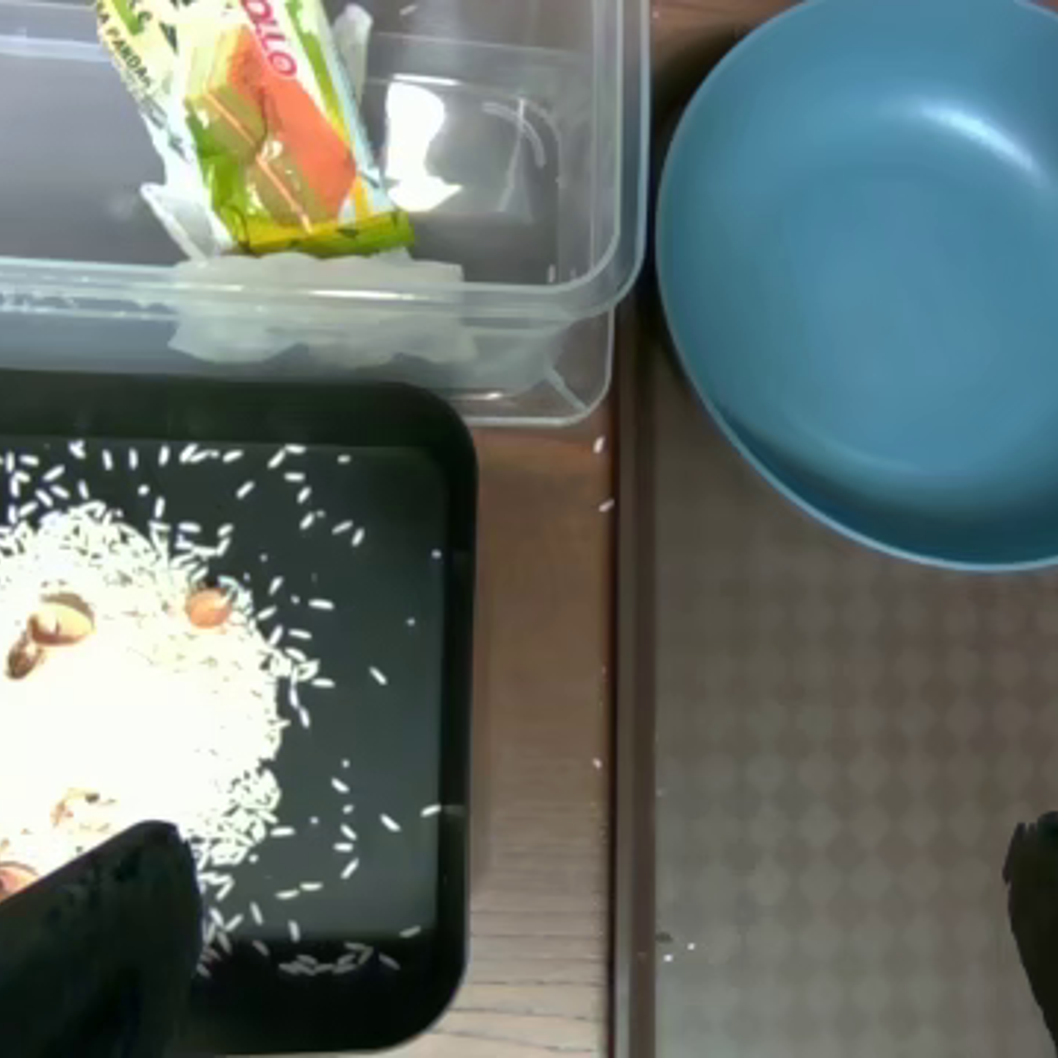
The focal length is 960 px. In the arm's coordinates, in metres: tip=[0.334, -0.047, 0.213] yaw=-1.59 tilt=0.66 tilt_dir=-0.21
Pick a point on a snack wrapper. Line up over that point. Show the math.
Snack wrapper: pixel (227, 63)
Going straight down, the gripper lands at: (493, 761)
Error right in the picture ≈ -0.080 m
Error up in the picture ≈ 0.184 m
Picture right, in the arm's axes = (cos(yaw), sin(yaw)) = (cos(-1.59), sin(-1.59)) = (-0.019, -1.000)
Picture up, in the arm's axes = (-sin(yaw), cos(yaw)) = (1.000, -0.019)
Move = error right × picture right + error up × picture up = -0.080 × (-0.019, -1.000) + 0.184 × (1.000, -0.019) = (0.186, 0.077) m
Goal = tip + move = (0.334, -0.047) + (0.186, 0.077) = (0.520, 0.030) m
Length of the move = √(0.186² + 0.077²) = 0.201 m
Lined up already (within 0.02 m)? 0.201 ≥ 0.02, so no
